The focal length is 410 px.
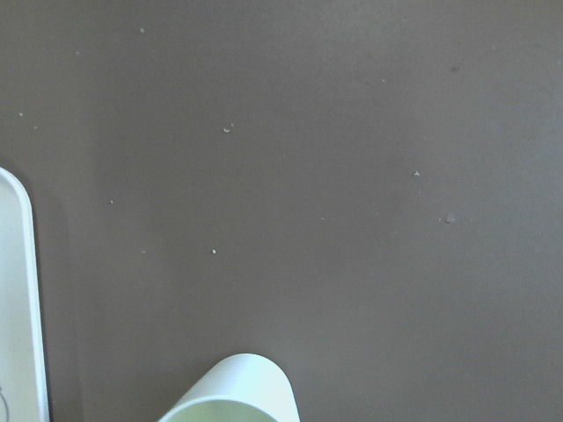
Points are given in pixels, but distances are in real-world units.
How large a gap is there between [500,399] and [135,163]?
0.273 meters

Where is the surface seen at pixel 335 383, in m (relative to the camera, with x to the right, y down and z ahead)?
(0.033, 0.110, 0.256)

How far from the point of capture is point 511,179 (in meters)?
0.250

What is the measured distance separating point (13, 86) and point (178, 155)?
118mm

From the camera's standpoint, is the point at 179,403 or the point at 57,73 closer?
the point at 179,403

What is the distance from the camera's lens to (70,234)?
0.263m

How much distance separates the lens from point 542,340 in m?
0.250

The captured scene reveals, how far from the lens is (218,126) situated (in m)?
0.259

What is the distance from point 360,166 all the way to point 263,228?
72 millimetres

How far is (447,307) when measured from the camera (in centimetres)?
25.3

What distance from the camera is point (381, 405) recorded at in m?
0.255

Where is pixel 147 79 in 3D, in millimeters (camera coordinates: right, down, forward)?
(-87, -83, 260)

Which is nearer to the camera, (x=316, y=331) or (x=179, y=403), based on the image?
(x=179, y=403)

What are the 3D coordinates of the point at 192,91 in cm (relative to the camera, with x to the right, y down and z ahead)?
(-5.8, -7.5, 25.9)

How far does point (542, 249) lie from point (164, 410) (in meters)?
0.258

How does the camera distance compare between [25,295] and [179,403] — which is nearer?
[179,403]

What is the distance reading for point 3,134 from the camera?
0.265 meters

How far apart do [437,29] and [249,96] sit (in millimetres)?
124

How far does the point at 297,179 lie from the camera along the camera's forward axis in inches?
10.09

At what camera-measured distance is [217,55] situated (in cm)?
25.8

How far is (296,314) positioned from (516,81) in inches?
7.82
